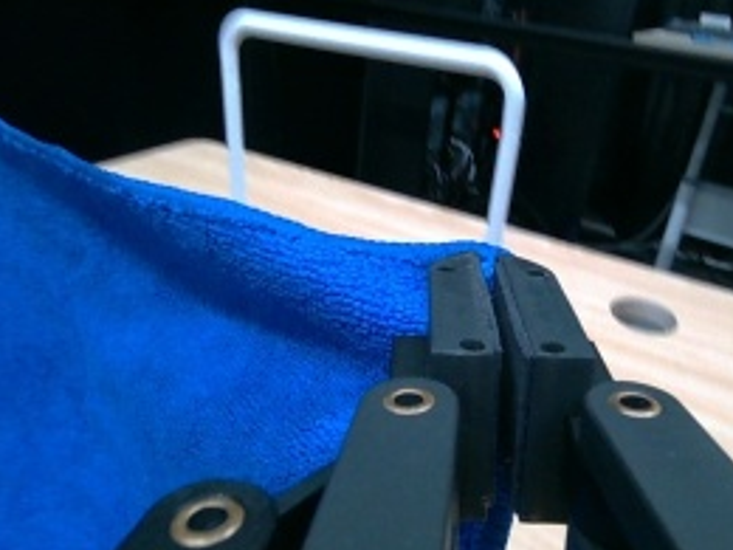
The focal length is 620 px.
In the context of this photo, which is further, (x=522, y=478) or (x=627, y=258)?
(x=627, y=258)

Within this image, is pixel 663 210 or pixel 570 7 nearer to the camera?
pixel 570 7

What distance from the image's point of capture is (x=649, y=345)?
1.329 feet

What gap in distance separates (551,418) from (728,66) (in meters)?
1.079

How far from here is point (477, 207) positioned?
6.686ft

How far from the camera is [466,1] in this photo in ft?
6.568

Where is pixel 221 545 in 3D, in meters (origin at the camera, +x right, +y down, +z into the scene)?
(-0.013, 0.024, 0.055)

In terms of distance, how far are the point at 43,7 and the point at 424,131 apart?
89.0cm

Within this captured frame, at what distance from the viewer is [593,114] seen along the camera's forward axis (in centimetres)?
152.8

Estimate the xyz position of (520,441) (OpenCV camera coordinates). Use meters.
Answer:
(0.020, 0.022, 0.079)

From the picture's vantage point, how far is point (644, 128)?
6.128 feet

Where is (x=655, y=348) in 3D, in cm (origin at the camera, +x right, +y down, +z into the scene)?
(20.0, 5.1, 40.3)

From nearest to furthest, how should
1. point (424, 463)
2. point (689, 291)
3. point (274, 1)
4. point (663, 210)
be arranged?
1. point (424, 463)
2. point (689, 291)
3. point (274, 1)
4. point (663, 210)

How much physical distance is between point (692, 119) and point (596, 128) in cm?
49.0

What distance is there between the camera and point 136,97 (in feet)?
4.779

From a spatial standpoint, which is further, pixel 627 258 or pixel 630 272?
pixel 627 258

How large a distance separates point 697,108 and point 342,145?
1.073 meters

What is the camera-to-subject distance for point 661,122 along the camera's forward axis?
6.003ft

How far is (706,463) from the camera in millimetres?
57

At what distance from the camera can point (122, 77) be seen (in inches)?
55.86

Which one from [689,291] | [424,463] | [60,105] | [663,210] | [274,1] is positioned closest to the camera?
[424,463]

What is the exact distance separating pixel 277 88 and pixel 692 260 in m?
1.397

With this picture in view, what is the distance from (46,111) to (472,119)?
4.056 feet
